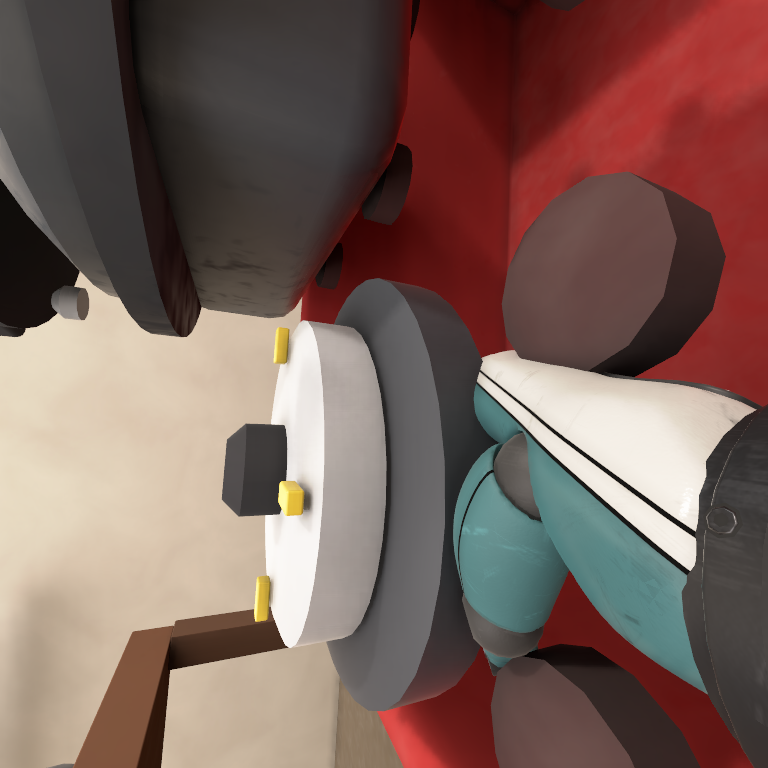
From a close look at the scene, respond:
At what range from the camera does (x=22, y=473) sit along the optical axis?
1.350 meters

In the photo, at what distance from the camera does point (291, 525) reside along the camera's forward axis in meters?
0.143

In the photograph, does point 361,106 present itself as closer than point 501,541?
No

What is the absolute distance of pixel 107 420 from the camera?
1458mm

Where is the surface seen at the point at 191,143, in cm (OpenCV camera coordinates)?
(-9.6, -12.1, 18.4)

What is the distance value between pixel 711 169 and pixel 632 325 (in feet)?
1.932

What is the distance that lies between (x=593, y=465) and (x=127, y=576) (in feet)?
6.232

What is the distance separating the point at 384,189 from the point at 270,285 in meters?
0.188

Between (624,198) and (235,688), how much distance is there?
6.998 ft

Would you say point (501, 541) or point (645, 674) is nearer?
point (501, 541)

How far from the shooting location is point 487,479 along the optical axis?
8.8cm

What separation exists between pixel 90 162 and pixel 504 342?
0.744m

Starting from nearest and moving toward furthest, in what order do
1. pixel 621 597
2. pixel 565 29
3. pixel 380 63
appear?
pixel 621 597
pixel 380 63
pixel 565 29

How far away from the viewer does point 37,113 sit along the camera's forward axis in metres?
0.167

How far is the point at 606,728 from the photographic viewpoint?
0.269ft

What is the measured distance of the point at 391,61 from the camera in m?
0.182

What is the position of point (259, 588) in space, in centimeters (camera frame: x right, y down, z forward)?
(-5.9, 9.7, 17.4)

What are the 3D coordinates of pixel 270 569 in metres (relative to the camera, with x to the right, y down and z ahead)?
(-0.059, 0.096, 0.189)

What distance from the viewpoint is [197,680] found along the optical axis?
1.527 metres

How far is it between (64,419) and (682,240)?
1857mm

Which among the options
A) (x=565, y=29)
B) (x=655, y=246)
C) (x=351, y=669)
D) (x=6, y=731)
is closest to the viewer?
(x=655, y=246)

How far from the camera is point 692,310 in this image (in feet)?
0.274

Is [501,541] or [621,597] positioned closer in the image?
[621,597]
